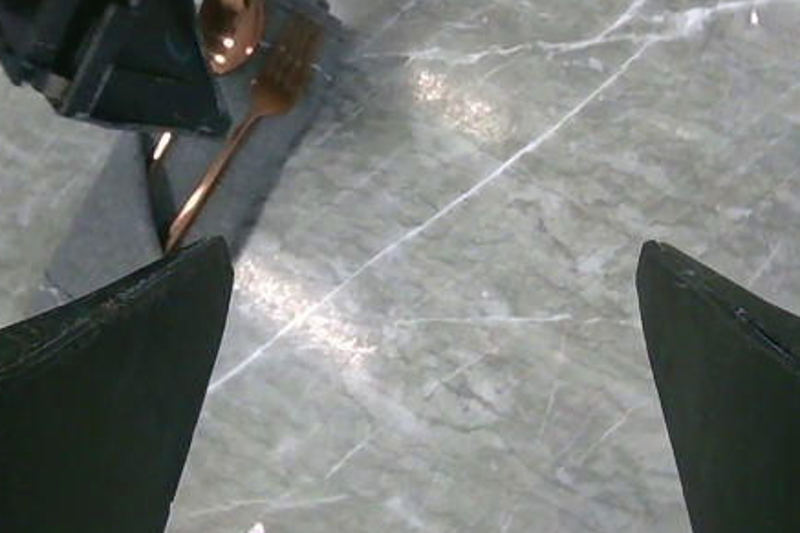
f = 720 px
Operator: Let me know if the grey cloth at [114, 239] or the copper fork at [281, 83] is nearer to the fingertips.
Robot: copper fork
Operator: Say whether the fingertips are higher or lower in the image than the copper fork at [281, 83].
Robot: lower
